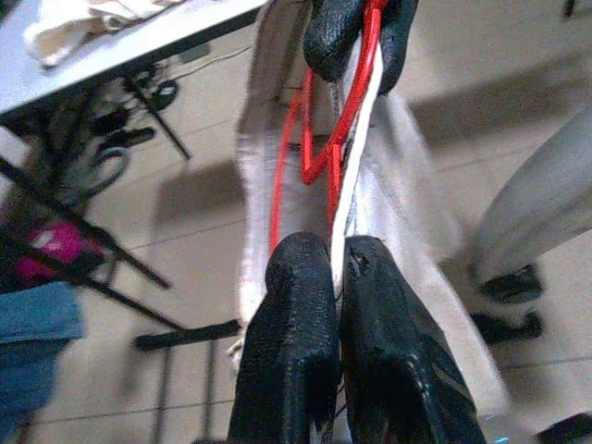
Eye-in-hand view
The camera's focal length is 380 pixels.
the camera and the point at (375,383) more than 3 cm apart? (Y/N)
Y

Need depth of the point at (166,23) from the camera.
Around 57.9 cm

Can you tell how far the point at (205,29) is from the camera?
Around 53.5 cm

Looking at this photo, what's the depth of the point at (169,400)?
Around 99.5 cm

What is the depth value of the point at (334,415)?
Around 6.6 cm

Does the point at (358,281) lie beyond 3 cm of the camera? (Y/N)
Y

Estimate depth: the point at (364,363).
Around 6.1 cm

How far does the point at (166,23) sit from the point at (375,383)?
Around 65.4 cm

